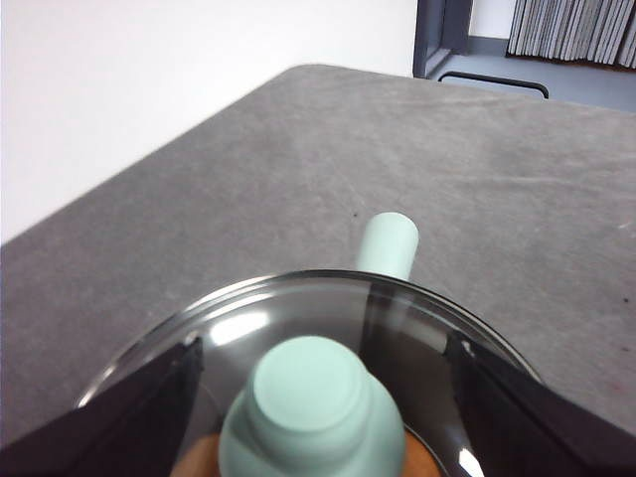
the green knob seen at (312, 413) lateral offset from the jaws = Left 4 millimeters
wrist frame vert delta from the tool axis to the green knob seen at (312, 413) = Down 4 millimeters
sensor-to-green knob seen at (312, 413) distance = 105 millimeters
